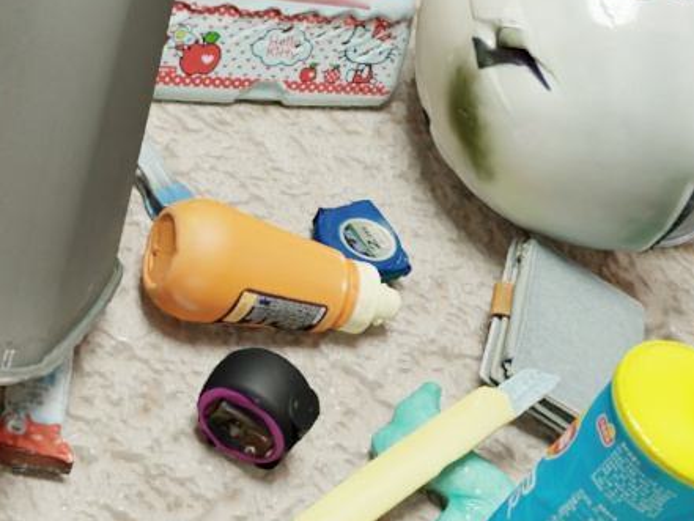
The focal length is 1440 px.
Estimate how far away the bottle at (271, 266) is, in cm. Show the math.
Edges: (154, 219), (394, 318)
Physical span ≈ 14.3 cm
Apparent span = √((394 − 154)² + (318 − 219)²) = 260 px
Distance from the camera = focal length × physical span / apparent span = 1440 × 14.3 / 260 = 79.2 cm
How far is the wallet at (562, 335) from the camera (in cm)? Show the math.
Edges: (511, 244), (644, 339)
Physical span ≈ 9.7 cm
Apparent span = √((644 − 511)² + (339 − 244)²) = 163 px
Distance from the camera = focal length × physical span / apparent span = 1440 × 9.7 / 163 = 85.7 cm
